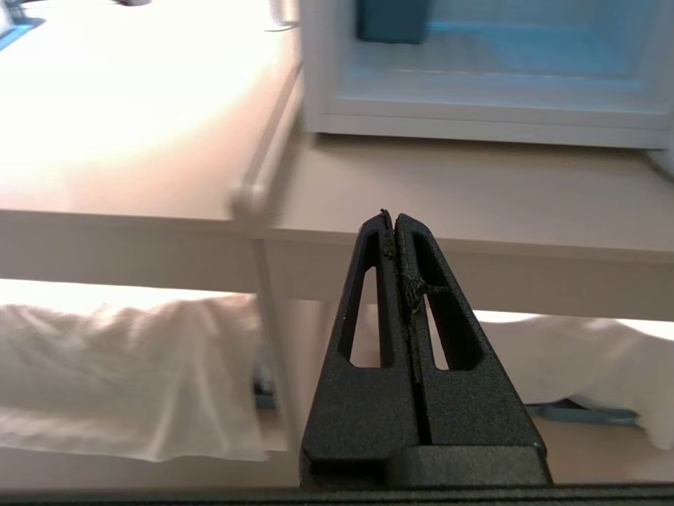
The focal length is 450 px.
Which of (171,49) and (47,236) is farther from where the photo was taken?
(171,49)

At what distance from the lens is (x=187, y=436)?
2.447 ft

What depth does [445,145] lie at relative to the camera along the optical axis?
47.0cm

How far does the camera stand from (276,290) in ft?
1.495

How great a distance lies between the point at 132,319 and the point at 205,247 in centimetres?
37.1

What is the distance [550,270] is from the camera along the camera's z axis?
1.273 ft

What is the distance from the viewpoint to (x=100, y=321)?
0.723 metres

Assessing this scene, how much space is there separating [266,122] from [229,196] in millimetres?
111

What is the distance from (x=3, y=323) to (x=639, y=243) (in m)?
0.877

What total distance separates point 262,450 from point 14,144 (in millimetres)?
543

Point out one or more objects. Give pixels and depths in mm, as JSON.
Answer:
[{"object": "fridge", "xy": [479, 116], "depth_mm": 437}]

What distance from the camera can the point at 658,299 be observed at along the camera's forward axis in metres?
0.402

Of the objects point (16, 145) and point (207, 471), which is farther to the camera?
point (207, 471)

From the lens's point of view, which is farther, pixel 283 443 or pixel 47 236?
pixel 283 443

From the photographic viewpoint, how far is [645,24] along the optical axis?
17.60 inches

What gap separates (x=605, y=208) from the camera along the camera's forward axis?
1.303 ft

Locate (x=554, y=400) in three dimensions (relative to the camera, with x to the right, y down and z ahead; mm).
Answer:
(340, 230, 704)

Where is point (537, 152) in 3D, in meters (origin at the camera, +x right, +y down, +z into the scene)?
(0.204, -0.102, 0.460)
